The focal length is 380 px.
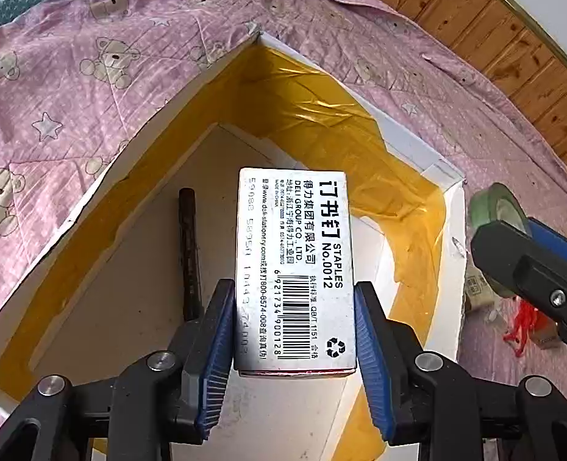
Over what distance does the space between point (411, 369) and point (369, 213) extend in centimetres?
31.5

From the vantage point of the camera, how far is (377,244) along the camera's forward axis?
38.9 cm

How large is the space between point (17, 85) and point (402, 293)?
397 mm

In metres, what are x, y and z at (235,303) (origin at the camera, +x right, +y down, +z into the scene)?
(-0.015, 0.023, 0.114)

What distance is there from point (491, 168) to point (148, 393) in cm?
68.4

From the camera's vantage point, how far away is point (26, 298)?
0.473 feet

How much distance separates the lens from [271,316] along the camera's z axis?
0.111 m

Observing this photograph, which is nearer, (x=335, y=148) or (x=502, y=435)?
(x=502, y=435)

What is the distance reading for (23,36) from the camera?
0.294m

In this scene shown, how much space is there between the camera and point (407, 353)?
0.278 feet

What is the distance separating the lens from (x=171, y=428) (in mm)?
69

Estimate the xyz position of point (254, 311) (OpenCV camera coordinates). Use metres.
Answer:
(-0.009, 0.025, 0.112)

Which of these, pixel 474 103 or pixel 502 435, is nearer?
pixel 502 435

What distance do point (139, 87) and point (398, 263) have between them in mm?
308

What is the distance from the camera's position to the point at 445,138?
55.3cm

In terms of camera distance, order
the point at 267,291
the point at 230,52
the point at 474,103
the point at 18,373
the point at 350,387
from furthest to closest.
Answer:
1. the point at 474,103
2. the point at 350,387
3. the point at 230,52
4. the point at 18,373
5. the point at 267,291

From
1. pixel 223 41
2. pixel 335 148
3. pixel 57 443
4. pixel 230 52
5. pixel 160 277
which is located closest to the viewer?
pixel 57 443

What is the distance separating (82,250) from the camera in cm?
19.9

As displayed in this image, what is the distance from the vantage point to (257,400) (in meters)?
0.264

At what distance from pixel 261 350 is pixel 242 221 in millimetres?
42

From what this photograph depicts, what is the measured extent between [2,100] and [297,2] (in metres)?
0.486

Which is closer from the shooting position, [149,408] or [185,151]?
[149,408]

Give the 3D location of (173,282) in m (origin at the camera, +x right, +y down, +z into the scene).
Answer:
(-0.084, 0.041, 0.278)
